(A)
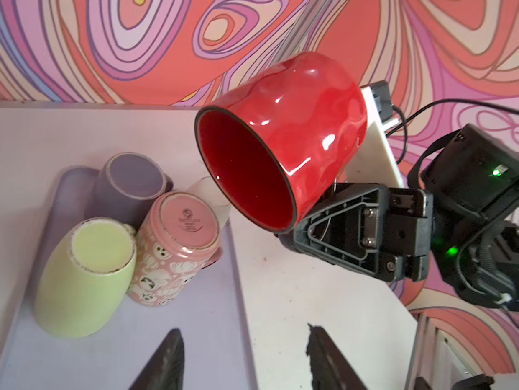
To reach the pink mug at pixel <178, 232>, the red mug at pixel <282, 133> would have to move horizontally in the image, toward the left.
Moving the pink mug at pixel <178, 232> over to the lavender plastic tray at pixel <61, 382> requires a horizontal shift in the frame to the left.
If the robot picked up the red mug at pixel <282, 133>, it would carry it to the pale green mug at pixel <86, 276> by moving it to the left in the frame.
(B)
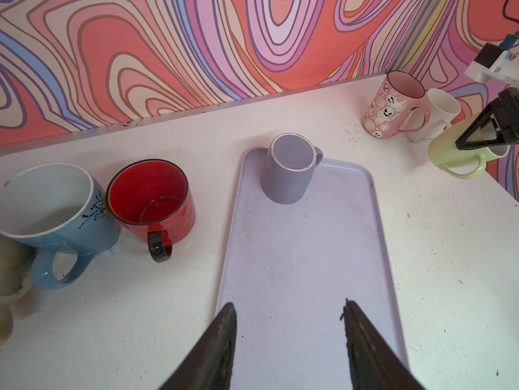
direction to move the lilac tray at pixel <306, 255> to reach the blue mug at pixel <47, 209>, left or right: left
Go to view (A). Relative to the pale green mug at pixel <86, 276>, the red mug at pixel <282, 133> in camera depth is closer.
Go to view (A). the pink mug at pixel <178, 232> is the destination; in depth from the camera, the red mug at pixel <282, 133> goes farther
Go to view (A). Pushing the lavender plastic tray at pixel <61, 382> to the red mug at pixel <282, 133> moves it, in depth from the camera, closer
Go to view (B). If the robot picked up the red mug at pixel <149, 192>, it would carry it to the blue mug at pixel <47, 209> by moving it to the left in the frame.
